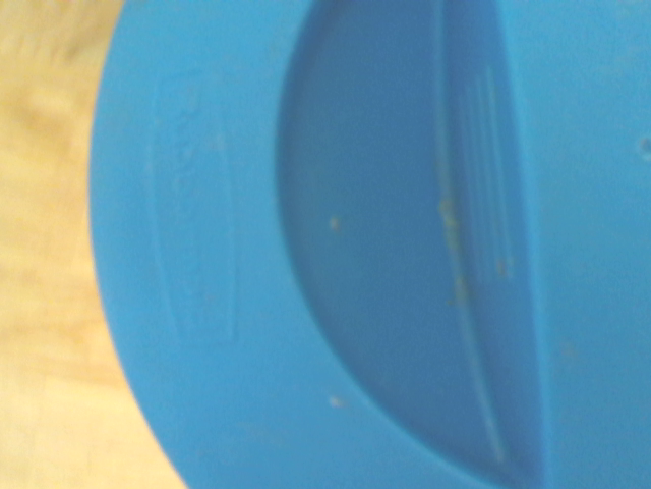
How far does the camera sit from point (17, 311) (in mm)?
314

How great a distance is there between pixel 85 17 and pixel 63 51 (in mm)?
21

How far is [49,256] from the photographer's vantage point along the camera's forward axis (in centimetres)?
31.6

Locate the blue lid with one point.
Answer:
(305,245)

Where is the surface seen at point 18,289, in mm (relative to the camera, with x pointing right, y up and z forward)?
(-156, -26, 315)

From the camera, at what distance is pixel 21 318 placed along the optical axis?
1.030 ft

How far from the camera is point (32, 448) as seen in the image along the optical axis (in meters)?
0.311

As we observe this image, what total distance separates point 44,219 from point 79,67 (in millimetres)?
80

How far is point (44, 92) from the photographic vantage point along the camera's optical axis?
0.319 metres

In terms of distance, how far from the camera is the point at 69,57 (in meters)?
0.320

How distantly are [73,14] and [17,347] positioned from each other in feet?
0.565

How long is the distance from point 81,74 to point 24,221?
0.264ft

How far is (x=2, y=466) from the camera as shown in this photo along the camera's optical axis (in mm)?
309

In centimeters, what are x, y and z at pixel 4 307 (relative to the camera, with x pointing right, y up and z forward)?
(-16.2, -3.4, 31.4)

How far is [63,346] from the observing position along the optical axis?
314 mm
